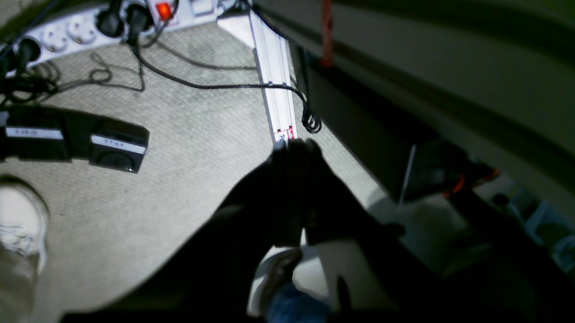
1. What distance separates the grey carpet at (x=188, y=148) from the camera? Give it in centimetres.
~62 cm.
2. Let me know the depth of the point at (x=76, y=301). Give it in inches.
~33 in.
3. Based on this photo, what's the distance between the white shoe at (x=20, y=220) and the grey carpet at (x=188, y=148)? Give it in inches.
~17 in.
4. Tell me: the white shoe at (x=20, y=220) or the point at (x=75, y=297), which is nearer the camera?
The white shoe at (x=20, y=220).
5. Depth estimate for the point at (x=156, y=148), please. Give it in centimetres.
~60 cm.
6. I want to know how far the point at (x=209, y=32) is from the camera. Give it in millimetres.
~485 mm.
